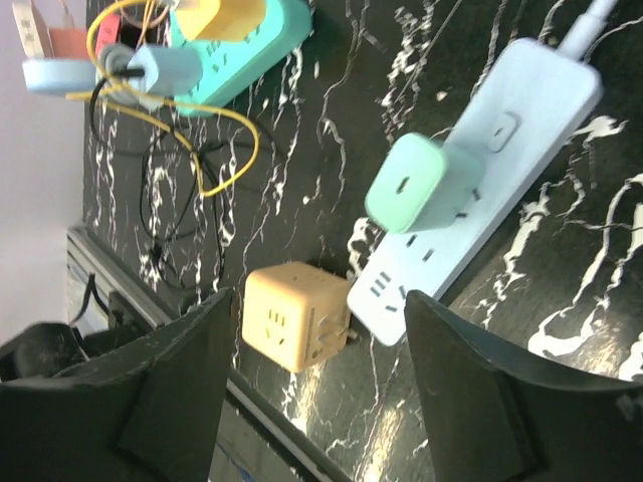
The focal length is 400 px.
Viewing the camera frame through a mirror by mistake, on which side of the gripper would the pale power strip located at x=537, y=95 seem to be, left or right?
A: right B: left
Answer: B
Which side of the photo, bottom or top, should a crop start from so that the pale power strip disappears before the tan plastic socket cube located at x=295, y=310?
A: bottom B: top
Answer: B
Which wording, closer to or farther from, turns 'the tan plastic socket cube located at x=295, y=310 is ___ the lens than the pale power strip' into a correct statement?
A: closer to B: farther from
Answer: B
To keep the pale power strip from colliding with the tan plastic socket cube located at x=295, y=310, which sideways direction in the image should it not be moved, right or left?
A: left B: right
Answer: A
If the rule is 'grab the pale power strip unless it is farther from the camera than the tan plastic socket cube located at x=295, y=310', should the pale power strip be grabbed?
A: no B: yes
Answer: B
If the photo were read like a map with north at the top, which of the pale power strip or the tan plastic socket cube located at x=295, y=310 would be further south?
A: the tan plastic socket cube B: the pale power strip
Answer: A
